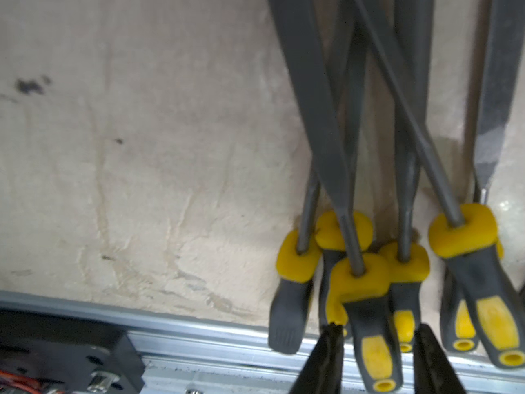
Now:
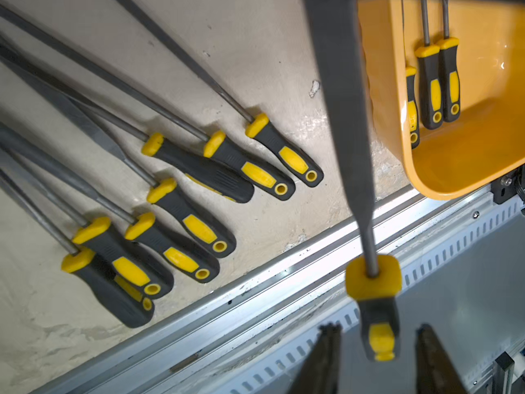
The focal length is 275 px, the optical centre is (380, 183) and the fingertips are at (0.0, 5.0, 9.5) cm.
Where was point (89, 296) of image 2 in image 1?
[253, 274]
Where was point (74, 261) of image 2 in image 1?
[293, 263]
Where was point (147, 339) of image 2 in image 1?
[256, 334]
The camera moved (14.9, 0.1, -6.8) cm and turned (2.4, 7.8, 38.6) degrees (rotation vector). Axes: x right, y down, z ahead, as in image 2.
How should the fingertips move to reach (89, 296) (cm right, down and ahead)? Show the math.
In image 1: (253, 274)
Lens distortion: small
With the camera's turn undone = (253, 274) rotated by (-2.4, -7.8, -38.6) degrees = (302, 369)
Disparity in x = 302 - 89 = 213 px
Pixels from centre = 302 - 380 = -78 px
Depth = (focal length * move right - pixels from centre * move ahead) / disparity = (275 * 14.9 - (-78) * (-6.8)) / 213 = (4097.5 - 530.4) / 213 = 3567.1 / 213 = 16.7 cm
Right of the camera: about -17.8 cm
Down from the camera: about 6.6 cm
Offset = (right, down, depth) - fingertips = (-17.8, 6.6, 16.7) - (0.0, 5.0, 9.5) = (-17.8, 1.6, 7.2) cm
Between the fingers? no
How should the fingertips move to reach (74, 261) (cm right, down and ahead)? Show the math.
In image 1: (293, 263)
Lens distortion: small
With the camera's turn undone = (293, 263) rotated by (-2.4, -7.8, -38.6) degrees = (329, 330)
Disparity in x = 329 - 74 = 255 px
Pixels from centre = 329 - 380 = -51 px
Depth = (focal length * move right - pixels from centre * move ahead) / disparity = (275 * 14.9 - (-51) * (-6.8)) / 255 = (4097.5 - 346.8) / 255 = 3750.7 / 255 = 14.7 cm
Right of the camera: about -16.5 cm
Down from the camera: about 4.0 cm
Offset = (right, down, depth) - fingertips = (-16.5, 4.0, 14.7) - (0.0, 5.0, 9.5) = (-16.5, -1.0, 5.2) cm
Between the fingers? no
